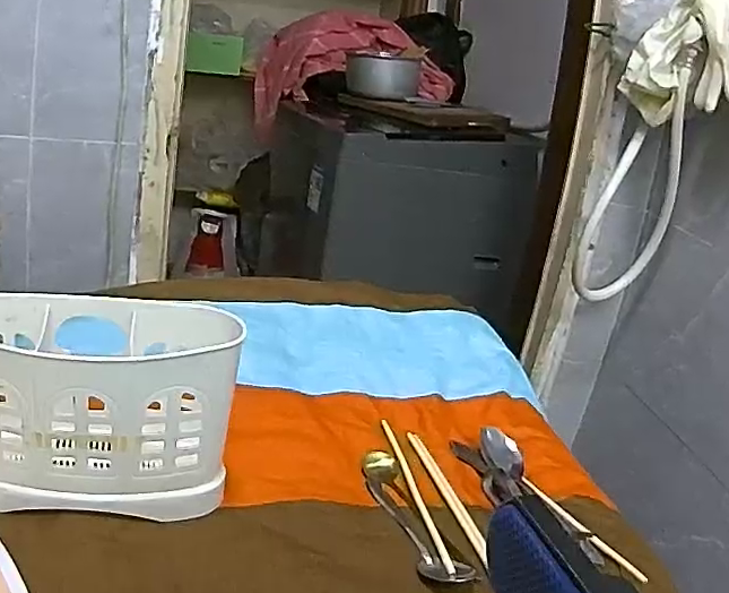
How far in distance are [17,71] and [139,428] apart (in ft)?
2.24

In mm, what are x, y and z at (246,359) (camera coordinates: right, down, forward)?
(-108, 58, 634)

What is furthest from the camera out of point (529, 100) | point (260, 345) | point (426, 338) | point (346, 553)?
point (529, 100)

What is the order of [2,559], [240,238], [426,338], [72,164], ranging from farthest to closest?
[240,238], [72,164], [426,338], [2,559]

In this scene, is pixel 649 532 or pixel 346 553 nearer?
pixel 346 553

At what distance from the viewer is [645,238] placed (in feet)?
3.78

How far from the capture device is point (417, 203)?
1476 millimetres

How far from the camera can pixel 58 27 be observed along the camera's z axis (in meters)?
0.83

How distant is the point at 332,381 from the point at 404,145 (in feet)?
2.89

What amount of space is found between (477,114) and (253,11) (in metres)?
0.98

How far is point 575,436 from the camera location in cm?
133.7

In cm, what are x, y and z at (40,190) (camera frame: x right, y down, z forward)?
(-45.5, -15.3, 90.3)

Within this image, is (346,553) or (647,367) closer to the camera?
(346,553)

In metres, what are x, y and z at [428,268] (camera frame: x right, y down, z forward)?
(0.144, -0.061, 1.548)

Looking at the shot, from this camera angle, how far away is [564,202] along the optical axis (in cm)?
120.0

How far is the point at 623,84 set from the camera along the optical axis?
3.314ft

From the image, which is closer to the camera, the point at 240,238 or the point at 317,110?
the point at 317,110

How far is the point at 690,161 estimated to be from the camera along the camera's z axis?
1.06 meters

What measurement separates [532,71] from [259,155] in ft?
2.99

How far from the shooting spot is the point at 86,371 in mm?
355

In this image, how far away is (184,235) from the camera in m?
2.15

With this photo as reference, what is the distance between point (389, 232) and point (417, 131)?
0.729 feet

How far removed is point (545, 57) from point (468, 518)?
1.35m
